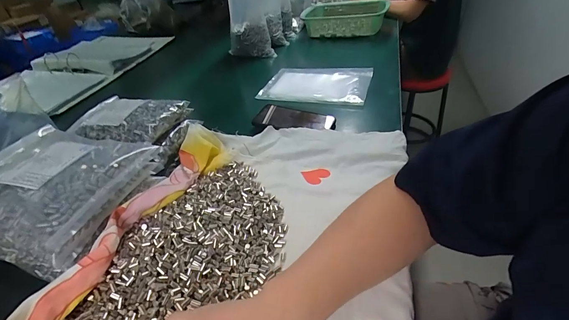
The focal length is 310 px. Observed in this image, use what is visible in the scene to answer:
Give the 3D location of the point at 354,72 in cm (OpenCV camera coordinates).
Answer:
(18.4, -22.9, 80.5)

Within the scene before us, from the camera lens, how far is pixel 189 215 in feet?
1.390

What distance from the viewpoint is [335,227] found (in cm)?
30.2

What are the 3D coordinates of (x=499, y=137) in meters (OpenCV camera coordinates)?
(0.174, -0.018, 0.248)

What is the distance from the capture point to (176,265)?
36.4 cm

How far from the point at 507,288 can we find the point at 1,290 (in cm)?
79.7

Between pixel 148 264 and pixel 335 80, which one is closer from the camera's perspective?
pixel 148 264

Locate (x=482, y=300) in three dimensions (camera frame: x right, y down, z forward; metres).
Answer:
(0.292, 0.207, 0.452)

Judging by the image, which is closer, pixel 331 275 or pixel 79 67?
pixel 331 275

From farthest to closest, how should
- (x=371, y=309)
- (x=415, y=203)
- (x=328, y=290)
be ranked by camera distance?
(x=371, y=309), (x=415, y=203), (x=328, y=290)

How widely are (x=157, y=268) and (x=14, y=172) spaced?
229 mm

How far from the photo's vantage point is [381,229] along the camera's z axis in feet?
0.926

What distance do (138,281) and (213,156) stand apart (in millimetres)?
276

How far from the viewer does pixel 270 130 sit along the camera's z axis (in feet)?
2.042

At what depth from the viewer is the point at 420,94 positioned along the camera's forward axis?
145.9 cm

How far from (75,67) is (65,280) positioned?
0.900m

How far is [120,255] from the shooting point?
15.02 inches

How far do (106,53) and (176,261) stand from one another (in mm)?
1140

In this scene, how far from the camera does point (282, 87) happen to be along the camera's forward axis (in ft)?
2.651

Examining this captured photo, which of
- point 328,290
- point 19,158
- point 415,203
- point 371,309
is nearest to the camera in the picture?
point 328,290

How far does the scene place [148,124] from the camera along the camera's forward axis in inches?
20.09

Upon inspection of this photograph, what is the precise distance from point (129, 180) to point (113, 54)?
3.260ft
